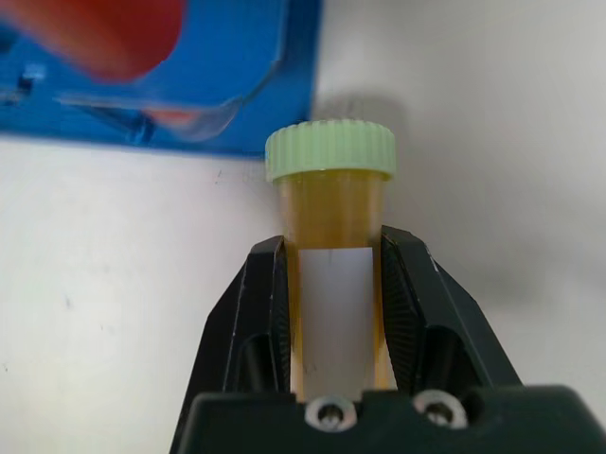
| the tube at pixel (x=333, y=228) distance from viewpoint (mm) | 87 |
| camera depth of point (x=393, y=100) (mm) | 115 |
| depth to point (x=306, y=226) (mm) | 89 |
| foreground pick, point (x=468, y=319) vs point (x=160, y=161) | point (x=468, y=319) |
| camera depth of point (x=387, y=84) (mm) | 115 |
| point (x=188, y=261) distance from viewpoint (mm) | 123 |
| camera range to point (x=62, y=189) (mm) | 128 |
